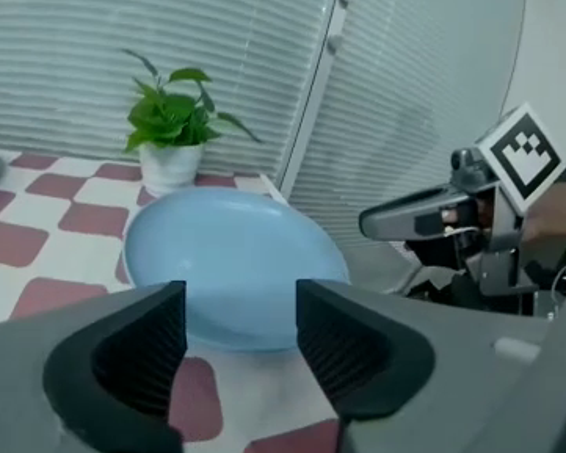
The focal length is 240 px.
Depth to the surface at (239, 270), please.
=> Roughly 27.0 cm.
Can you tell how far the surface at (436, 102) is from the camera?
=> Roughly 65.5 cm.
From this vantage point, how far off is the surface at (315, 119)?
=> Roughly 51.7 cm.
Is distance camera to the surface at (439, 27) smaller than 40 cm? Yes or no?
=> No.
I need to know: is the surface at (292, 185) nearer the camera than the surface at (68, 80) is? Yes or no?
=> No.
